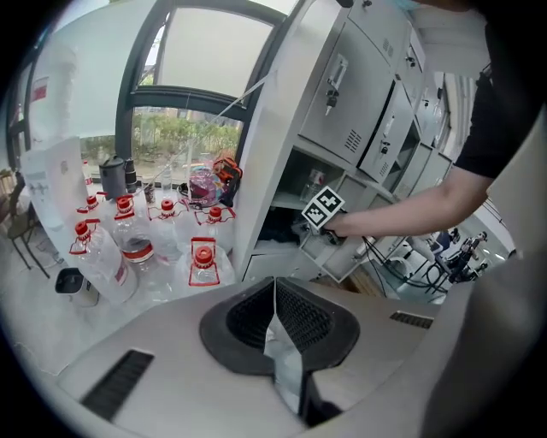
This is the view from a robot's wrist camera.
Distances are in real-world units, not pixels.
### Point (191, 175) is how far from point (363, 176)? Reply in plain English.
Between point (363, 176) and point (191, 175), the distance is 96 cm.

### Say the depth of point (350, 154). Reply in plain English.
The depth of point (350, 154) is 41 cm.

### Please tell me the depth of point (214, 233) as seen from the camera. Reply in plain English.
From where the picture was taken, point (214, 233) is about 65 cm away.

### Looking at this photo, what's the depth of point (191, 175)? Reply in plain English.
The depth of point (191, 175) is 72 cm.

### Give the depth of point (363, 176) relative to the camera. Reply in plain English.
In this image, the depth of point (363, 176) is roughly 49 cm.

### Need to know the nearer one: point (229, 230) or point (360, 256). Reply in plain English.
The nearer to the camera, of point (229, 230) and point (360, 256), is point (360, 256).

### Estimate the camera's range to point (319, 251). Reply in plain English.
The range from the camera to point (319, 251) is 57 cm.

